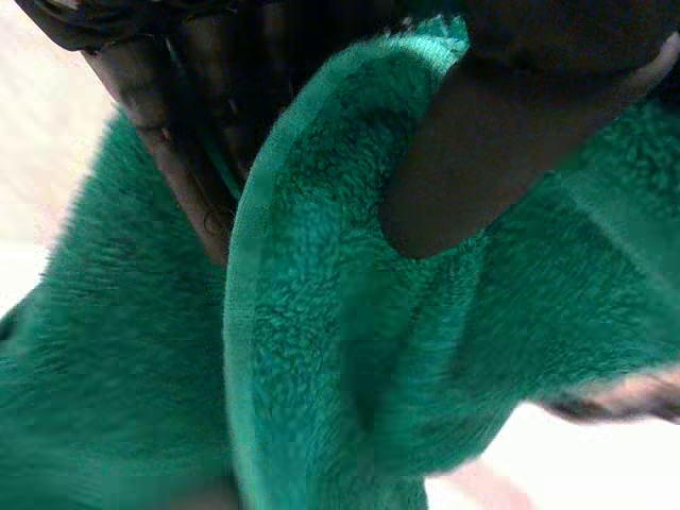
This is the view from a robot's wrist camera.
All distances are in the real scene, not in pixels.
distance from the spot at pixel (18, 95) to the spot at pixel (61, 97) is roughly 4.1 cm
The spot at pixel (7, 237) appears at a camera distance of 51.2 cm.
distance from the spot at pixel (24, 189) to the spot at pixel (48, 170) is roughly 3.6 cm
The image puts the spot at pixel (24, 189) at a depth of 51.2 cm.
The depth at the spot at pixel (61, 97) is 50.3 cm.
From the lens, the spot at pixel (16, 142) is about 49.4 cm away.
